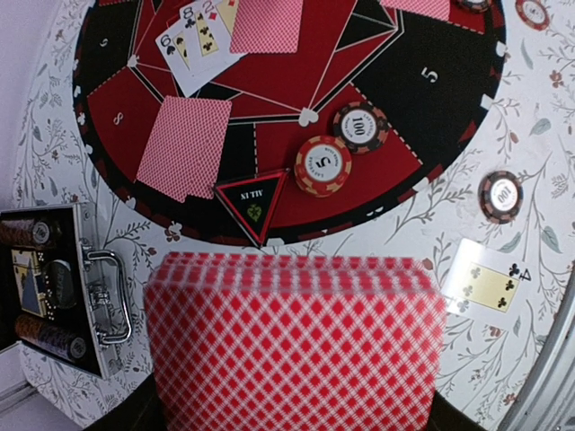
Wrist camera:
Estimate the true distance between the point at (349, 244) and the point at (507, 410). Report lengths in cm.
I get 25.4 cm.
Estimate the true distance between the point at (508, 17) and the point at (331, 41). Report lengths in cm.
I get 17.8 cm.
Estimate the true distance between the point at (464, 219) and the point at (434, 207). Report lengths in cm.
I get 2.9 cm.
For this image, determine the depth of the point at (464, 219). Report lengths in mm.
About 219 mm from the camera.
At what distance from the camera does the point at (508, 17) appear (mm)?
Around 193 mm.
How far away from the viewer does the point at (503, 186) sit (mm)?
Roughly 204 mm.
